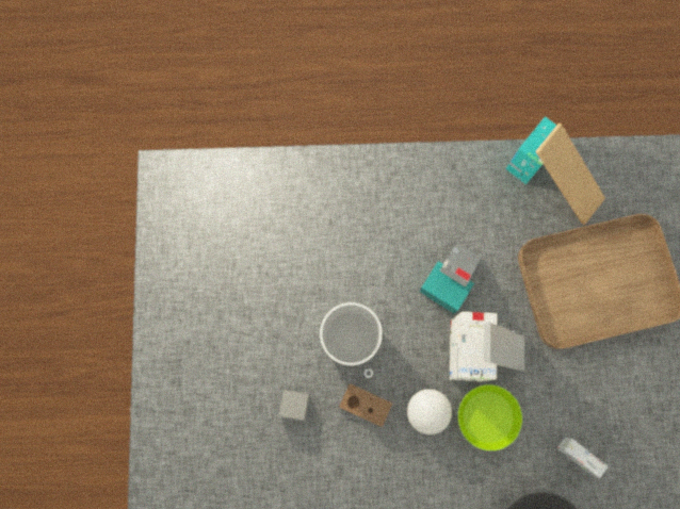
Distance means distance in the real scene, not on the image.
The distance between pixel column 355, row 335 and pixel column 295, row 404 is 144 mm.
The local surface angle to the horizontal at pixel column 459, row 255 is 47°.
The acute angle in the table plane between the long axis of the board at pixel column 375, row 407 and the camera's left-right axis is 24°.
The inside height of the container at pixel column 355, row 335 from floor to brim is 89 mm.
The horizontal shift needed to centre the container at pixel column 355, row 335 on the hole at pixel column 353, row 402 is 100 mm.
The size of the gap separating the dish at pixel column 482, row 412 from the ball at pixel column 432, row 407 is 15 mm.
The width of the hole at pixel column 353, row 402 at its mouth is 20 mm.
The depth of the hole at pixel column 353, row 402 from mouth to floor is 11 mm.
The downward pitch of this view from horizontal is 79°.
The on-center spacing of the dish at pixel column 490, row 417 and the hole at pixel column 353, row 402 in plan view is 211 mm.
